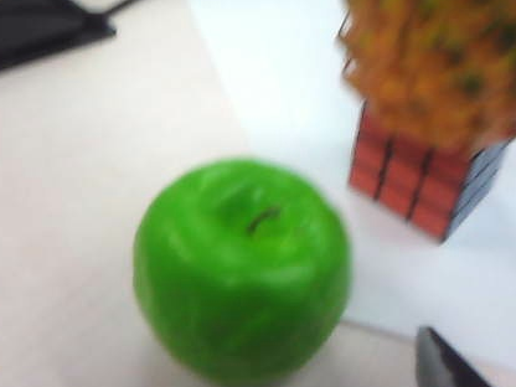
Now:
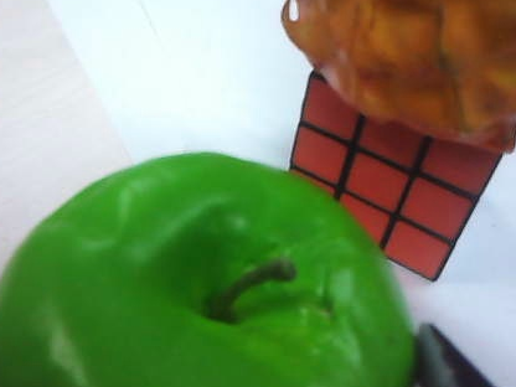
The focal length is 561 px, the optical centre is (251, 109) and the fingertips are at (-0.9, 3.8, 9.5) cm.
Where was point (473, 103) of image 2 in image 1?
[439, 127]
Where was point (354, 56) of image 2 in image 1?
[377, 98]
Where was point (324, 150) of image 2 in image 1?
[372, 151]
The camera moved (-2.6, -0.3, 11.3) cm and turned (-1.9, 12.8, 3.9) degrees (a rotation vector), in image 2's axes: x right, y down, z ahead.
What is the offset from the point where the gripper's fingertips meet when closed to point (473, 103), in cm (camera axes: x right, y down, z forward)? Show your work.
Same point in image 1: (439, 127)
Lens distortion: small
Without the rotation = (439, 127) rotated by (1.9, -12.8, -3.9) degrees = (307, 100)
Shift in x = 307 - 473 = -166 px
Pixels from centre = 307 - 251 = 56 px
Depth = (focal length · move right - pixels from centre · move ahead) / shift = (561 · (-2.6) - 56 · 11.3) / (-166) = (-1458.6 - 632.8) / (-166) = -2091.4 / (-166) = 12.6 cm
Right of the camera = (x - centre x) · depth / focal length = (473 - 251) · 12.6 / 561 = 5.0 cm
Down from the camera = (y - centre y) · depth / focal length = (103 - 109) · 12.6 / 561 = -0.1 cm
Offset = (right, down, depth) - fingertips = (5.0, -0.1, 12.6) - (-0.9, 3.8, 9.5) = (5.9, -3.9, 3.1) cm
Between the fingers? no
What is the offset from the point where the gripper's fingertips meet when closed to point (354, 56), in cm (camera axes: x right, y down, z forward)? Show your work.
Same point in image 1: (377, 98)
Lens distortion: small
Without the rotation = (377, 98) rotated by (1.9, -12.8, -3.9) degrees = (248, 76)
Shift in x = 248 - 354 = -106 px
Pixels from centre = 248 - 251 = -3 px
Depth = (focal length · move right - pixels from centre · move ahead) / shift = (561 · (-2.6) - (-3) · 11.3) / (-106) = (-1458.6 - (-33.9)) / (-106) = -1424.7 / (-106) = 13.4 cm
Right of the camera = (x - centre x) · depth / focal length = (354 - 251) · 13.4 / 561 = 2.5 cm
Down from the camera = (y - centre y) · depth / focal length = (56 - 109) · 13.4 / 561 = -1.3 cm
Offset = (right, down, depth) - fingertips = (2.5, -1.3, 13.4) - (-0.9, 3.8, 9.5) = (3.4, -5.1, 3.9) cm
Between the fingers? no
